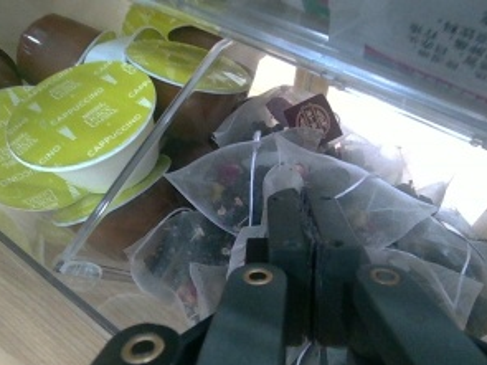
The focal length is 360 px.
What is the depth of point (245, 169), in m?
0.132
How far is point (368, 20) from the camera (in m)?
0.073
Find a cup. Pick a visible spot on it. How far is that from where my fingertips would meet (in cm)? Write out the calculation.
Where the fingertips would meet: at (296, 218), depth ~ 11.2 cm
Cup: at (56, 38), depth ~ 16.8 cm
Forward = object depth - fingertip depth = 16.8 - 11.2 = 5.6 cm
Right of the fingertips ~ -10.9 cm
Down from the fingertips ~ -8.2 cm
Distance = sqrt(forward**2 + right**2 + down**2) = sqrt(5.6**2 + (-10.9)**2 + (-8.2)**2) = 14.7 cm
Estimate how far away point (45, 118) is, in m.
0.125
